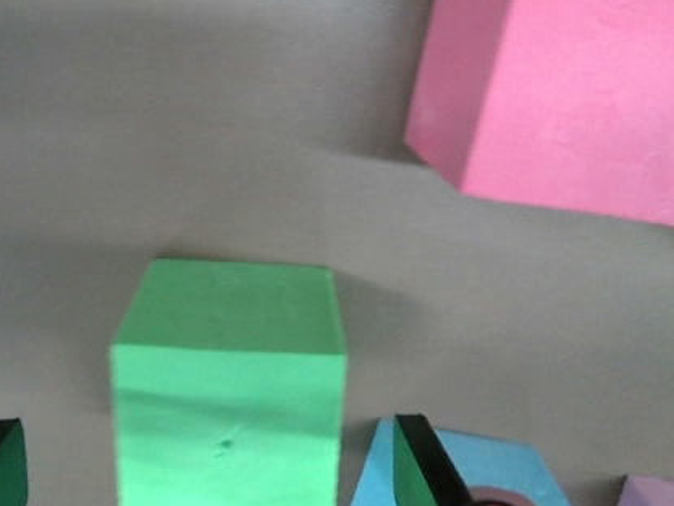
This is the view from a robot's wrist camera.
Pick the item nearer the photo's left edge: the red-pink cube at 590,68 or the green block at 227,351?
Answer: the green block
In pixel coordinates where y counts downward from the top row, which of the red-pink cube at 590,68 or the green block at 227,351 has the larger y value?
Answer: the green block
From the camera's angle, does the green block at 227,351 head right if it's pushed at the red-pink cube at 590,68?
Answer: yes
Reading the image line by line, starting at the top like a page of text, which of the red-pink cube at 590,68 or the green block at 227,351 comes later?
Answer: the green block
